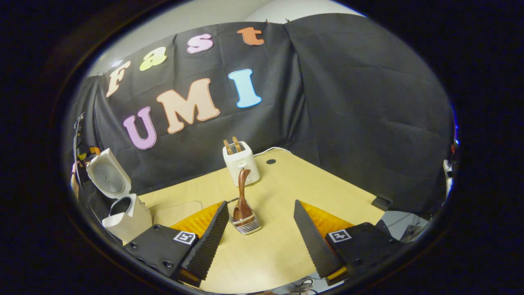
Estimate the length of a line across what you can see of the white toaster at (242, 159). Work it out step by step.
True size ≈ 12.0 cm
Edges: (226, 166), (253, 156)
Size in pixels = √((253 − 226)² + (166 − 156)²) = 29 px
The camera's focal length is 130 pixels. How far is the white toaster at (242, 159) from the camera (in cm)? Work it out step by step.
Depth = focal length × true size ÷ size in pixels = 130 × 12.0 ÷ 29 = 53.8 cm
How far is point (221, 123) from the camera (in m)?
0.799
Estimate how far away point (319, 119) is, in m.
0.870
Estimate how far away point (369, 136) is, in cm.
56.7
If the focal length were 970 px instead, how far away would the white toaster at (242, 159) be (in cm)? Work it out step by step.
Depth = focal length × true size ÷ size in pixels = 970 × 12.0 ÷ 29 = 401.4 cm
